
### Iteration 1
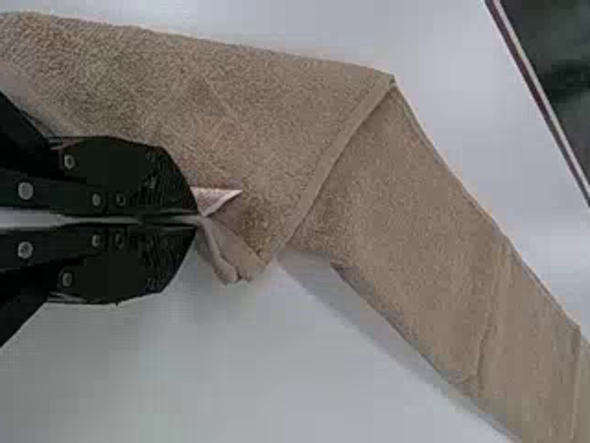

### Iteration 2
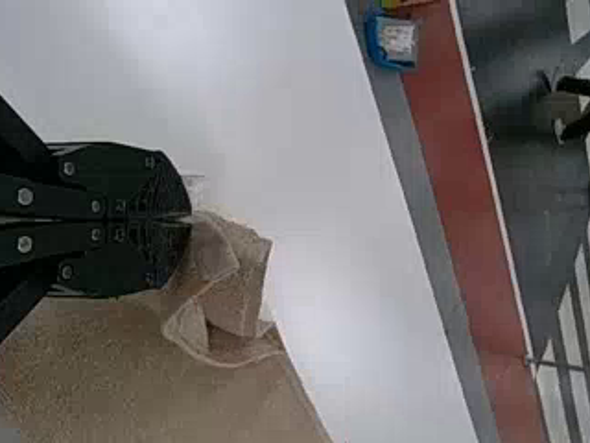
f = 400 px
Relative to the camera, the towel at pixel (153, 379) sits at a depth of 27 cm.
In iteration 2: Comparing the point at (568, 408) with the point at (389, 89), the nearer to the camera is the point at (389, 89).
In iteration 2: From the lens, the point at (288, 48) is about 37 cm away.
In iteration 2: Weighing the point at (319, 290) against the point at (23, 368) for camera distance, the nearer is the point at (23, 368).
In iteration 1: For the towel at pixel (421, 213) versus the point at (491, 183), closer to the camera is the towel at pixel (421, 213).
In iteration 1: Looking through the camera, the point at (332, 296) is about 25 cm away.
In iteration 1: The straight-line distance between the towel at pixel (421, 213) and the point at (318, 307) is 12 cm.
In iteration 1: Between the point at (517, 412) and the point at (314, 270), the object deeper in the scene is the point at (517, 412).
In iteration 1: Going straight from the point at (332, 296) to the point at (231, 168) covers 10 cm.
